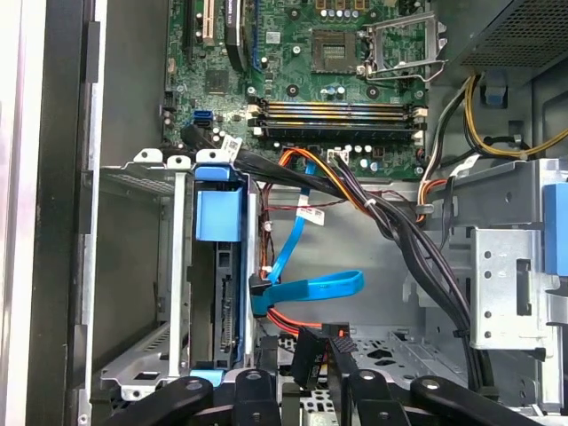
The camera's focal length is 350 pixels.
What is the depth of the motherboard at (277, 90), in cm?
32.7
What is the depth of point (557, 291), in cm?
17.6
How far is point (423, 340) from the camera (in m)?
0.318
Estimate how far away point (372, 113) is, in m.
0.320
